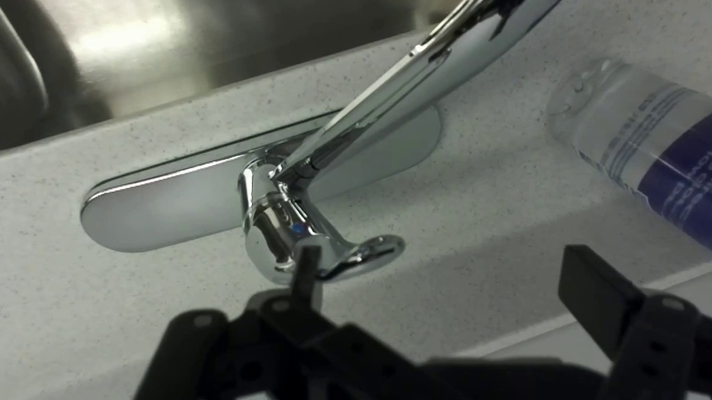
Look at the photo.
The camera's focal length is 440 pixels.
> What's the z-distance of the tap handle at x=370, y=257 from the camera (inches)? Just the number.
8.0
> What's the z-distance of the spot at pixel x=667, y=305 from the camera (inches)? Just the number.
4.5
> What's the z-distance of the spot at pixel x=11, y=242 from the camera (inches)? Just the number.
11.6
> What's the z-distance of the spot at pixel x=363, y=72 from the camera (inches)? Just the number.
11.6
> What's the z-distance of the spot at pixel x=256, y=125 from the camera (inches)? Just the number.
11.6
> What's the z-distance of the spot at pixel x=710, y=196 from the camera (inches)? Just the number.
10.1
